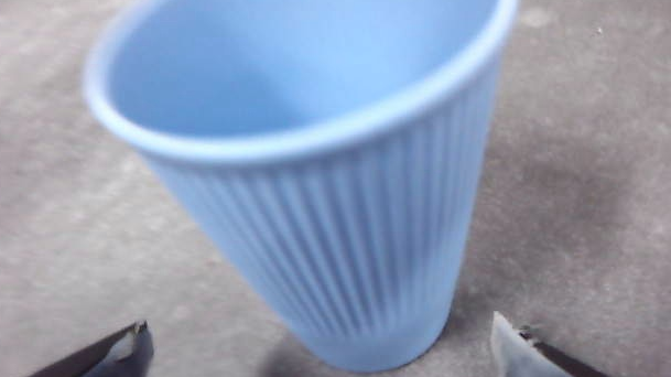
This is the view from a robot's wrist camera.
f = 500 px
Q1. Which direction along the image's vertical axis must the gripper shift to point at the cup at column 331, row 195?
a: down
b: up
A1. b

